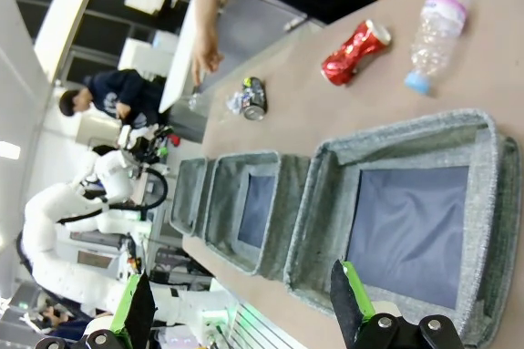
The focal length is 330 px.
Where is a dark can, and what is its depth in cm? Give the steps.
Position in the image: (253, 102)
Opposite edges: (241, 98), (265, 98)
Apparent size = 265 − 241 = 24 px
True size ≈ 6.0 cm
Depth = focal length × true size ÷ apparent size = 330 × 6.0 ÷ 24 = 82.5 cm
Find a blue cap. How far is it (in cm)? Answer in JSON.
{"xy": [416, 80], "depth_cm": 34.9}
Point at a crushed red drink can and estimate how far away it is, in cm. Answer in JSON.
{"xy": [371, 38], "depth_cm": 43.3}
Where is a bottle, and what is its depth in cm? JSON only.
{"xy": [444, 14], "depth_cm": 30.1}
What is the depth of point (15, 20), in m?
2.816
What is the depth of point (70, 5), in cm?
443.7
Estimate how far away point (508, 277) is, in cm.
23.0
